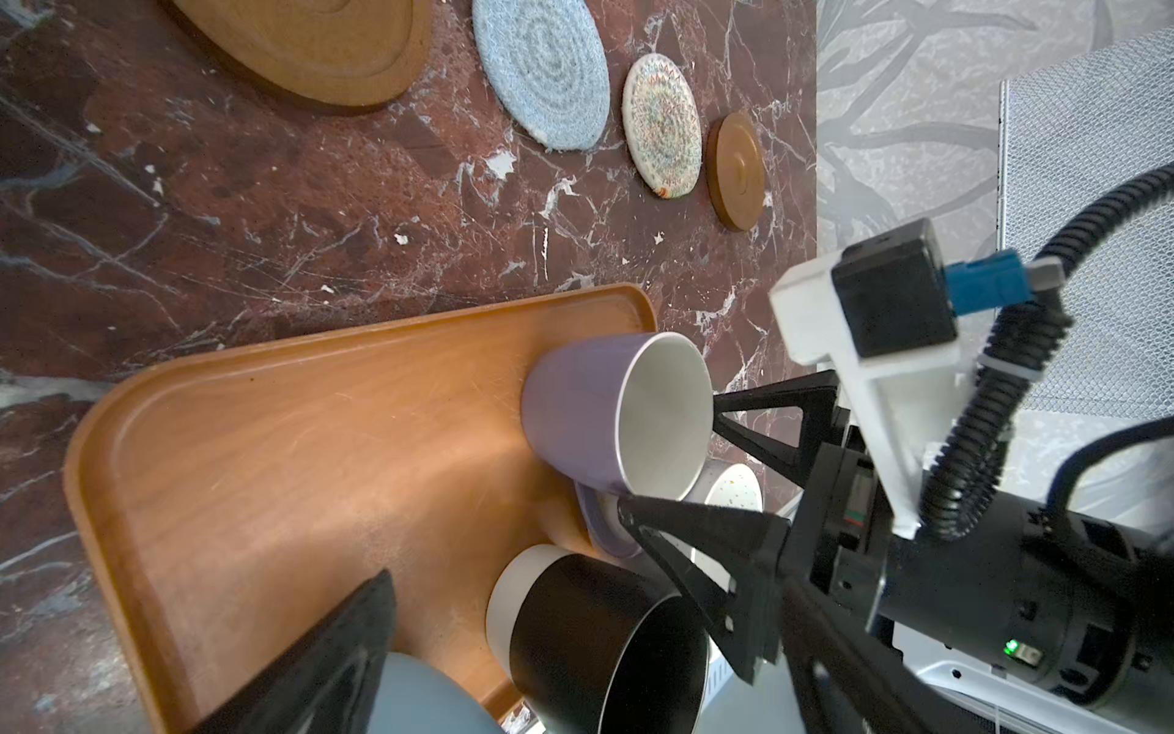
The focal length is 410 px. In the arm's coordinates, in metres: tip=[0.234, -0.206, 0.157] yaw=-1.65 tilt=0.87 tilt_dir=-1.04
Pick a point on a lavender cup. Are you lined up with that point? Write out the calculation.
Lavender cup: at (572, 407)
Spot straight below the gripper: (368, 478)
Error right in the image: about 0.084 m
Error up in the image: about 0.029 m
Image right, in the arm's axes = (cos(yaw), sin(yaw)) = (cos(-1.65), sin(-1.65)) = (-0.079, -0.997)
Image up, in the arm's axes = (-sin(yaw), cos(yaw)) = (0.997, -0.079)
Move = error right * image right + error up * image up = 0.084 * (-0.079, -0.997) + 0.029 * (0.997, -0.079) = (0.022, -0.086) m
New position = tip + move = (0.234, -0.206) + (0.022, -0.086) = (0.256, -0.292) m
Length of the move = sqrt(0.022^2 + (-0.086)^2) = 0.089 m
Lined up (within 0.02 m)? 0.089 >= 0.02, so no
